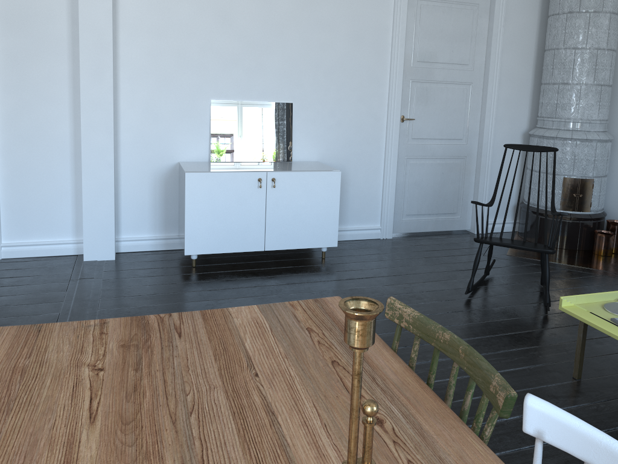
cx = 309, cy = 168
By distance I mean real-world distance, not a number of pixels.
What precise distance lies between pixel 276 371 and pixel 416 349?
1.14ft

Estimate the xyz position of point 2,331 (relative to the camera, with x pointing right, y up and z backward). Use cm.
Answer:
(-77, -41, -133)

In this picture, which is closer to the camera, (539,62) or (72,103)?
(72,103)

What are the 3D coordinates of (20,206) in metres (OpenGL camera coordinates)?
(-2.18, -0.28, -4.00)

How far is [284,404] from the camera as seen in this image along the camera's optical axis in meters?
1.08

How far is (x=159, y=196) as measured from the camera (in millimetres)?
4319

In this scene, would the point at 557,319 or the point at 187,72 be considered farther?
the point at 187,72

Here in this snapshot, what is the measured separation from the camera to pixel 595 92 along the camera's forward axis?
4.76 meters

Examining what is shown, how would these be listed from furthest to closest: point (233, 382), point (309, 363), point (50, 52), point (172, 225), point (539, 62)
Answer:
point (539, 62), point (172, 225), point (50, 52), point (309, 363), point (233, 382)

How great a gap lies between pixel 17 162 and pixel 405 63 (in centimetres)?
332

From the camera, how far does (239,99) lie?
441 centimetres

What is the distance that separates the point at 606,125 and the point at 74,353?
5010mm

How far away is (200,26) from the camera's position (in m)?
4.22

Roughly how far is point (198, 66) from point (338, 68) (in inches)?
47.6

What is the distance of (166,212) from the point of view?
4.36 metres

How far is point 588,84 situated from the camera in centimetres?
475

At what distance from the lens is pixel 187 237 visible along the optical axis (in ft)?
12.7

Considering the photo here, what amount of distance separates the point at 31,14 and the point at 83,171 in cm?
119

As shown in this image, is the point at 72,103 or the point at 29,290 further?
the point at 72,103

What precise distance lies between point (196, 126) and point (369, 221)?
1815mm

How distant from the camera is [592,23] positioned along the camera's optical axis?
4679 mm

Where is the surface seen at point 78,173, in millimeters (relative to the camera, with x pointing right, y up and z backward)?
(-1780, -35, -4099)

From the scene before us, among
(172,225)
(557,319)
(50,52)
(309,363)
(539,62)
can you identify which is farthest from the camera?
(539,62)
